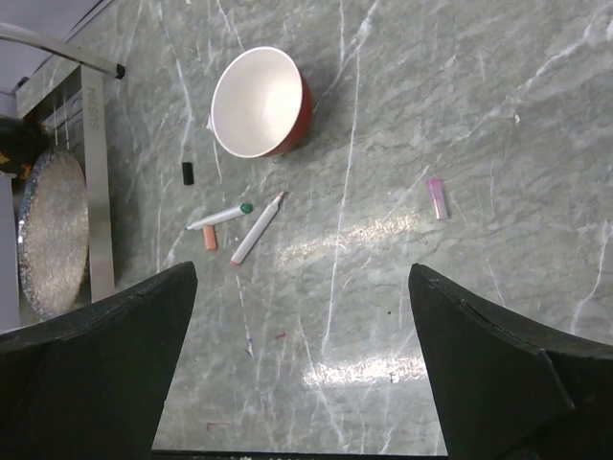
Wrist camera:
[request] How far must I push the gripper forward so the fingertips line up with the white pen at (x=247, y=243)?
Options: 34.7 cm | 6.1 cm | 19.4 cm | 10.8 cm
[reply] 19.4 cm
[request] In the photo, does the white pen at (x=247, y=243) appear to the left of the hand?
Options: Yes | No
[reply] Yes
